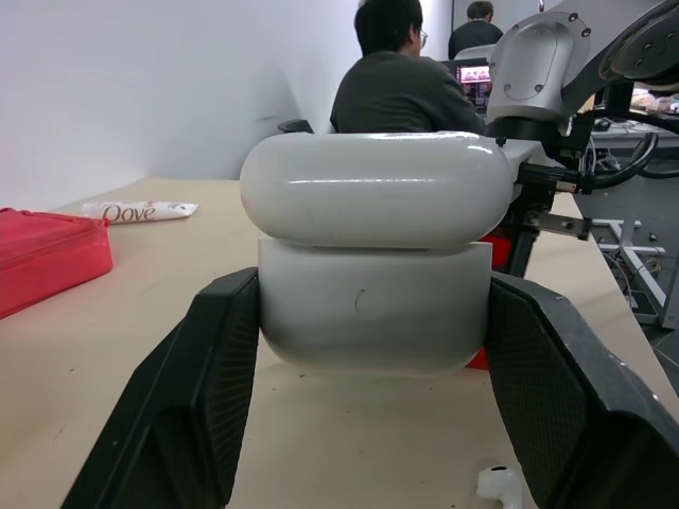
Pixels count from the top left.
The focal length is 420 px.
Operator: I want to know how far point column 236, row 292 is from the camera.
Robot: about 8.1 centimeters
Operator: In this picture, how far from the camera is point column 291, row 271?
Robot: about 8.8 centimeters
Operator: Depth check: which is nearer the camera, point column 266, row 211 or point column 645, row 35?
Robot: point column 266, row 211
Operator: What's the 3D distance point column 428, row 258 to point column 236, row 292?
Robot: about 3.9 centimeters
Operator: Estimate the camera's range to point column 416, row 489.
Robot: about 19.4 centimeters
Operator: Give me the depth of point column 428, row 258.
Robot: about 8.5 centimeters
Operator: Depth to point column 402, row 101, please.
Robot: about 107.3 centimeters
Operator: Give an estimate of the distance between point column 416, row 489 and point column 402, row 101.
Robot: about 102.6 centimeters
